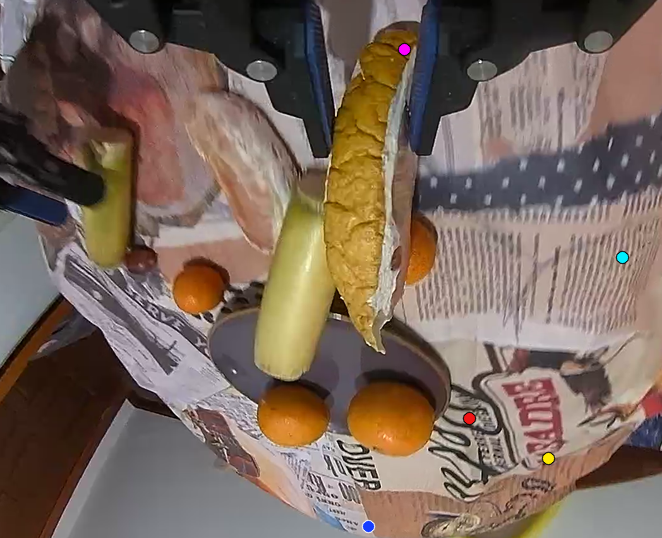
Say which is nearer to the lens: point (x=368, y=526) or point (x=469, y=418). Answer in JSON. {"answer": "point (x=469, y=418)"}
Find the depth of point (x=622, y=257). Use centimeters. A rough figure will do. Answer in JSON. {"answer_cm": 16}
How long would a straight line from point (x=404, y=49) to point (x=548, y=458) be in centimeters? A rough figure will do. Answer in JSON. {"answer_cm": 48}
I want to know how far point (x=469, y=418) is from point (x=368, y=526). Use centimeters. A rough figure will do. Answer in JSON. {"answer_cm": 40}
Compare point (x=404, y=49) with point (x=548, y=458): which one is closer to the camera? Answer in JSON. {"answer": "point (x=404, y=49)"}
